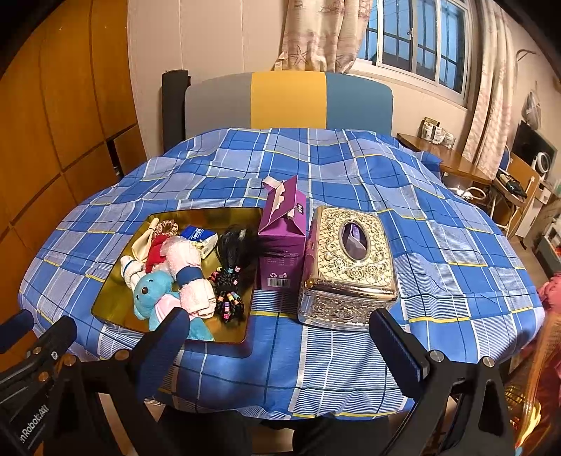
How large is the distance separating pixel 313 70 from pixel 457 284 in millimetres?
1214

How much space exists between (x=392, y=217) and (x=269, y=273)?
36.4 centimetres

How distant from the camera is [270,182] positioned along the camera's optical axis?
306 mm

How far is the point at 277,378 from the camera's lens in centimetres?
23.8

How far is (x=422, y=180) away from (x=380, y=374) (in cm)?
67.7

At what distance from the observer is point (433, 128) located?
104.4 centimetres

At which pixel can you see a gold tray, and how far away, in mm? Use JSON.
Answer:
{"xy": [117, 302], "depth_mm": 314}

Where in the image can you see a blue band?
(191,277)

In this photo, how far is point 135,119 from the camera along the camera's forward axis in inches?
42.79

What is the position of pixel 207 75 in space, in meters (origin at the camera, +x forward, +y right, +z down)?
(0.969, -0.437, -1.043)

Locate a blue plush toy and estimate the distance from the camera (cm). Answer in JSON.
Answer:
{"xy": [154, 286], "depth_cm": 27.4}

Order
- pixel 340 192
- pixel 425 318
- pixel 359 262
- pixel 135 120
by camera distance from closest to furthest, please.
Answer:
pixel 359 262, pixel 425 318, pixel 340 192, pixel 135 120

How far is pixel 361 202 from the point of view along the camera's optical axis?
544 millimetres

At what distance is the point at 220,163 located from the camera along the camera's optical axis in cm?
69.8

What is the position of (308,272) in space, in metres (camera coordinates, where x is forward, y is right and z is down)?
(0.254, 0.035, 0.032)

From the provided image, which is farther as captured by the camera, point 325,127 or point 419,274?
point 325,127

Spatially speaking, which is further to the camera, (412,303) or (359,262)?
(412,303)

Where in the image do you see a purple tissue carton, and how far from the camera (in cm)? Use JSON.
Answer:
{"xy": [282, 232], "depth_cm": 26.4}

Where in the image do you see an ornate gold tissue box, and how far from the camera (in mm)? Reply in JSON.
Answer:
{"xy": [347, 263], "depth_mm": 247}

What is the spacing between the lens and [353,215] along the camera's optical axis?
325 millimetres

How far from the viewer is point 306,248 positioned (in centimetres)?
28.8

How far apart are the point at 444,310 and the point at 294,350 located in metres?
0.289
